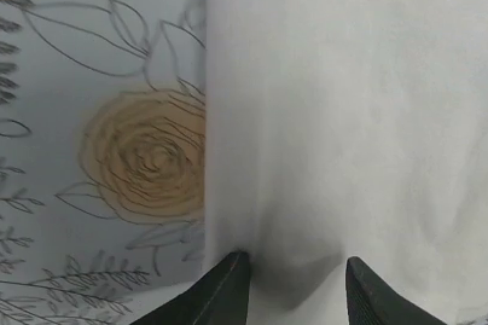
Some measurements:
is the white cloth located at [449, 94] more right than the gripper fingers yes
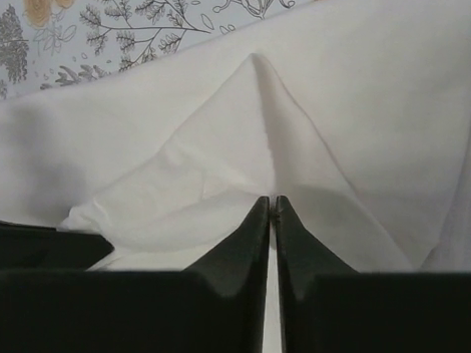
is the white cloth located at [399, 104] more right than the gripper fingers yes
